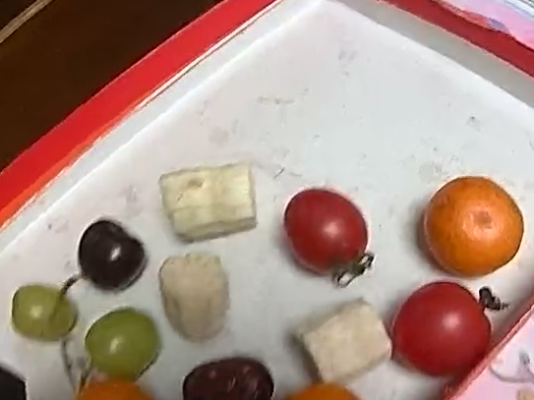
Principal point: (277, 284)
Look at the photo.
Please state where the dark date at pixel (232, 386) is relative to the camera as three numbers (x, y, z) in m, using axes x right, y up, z forward. Answer: (-0.013, -0.038, 0.202)
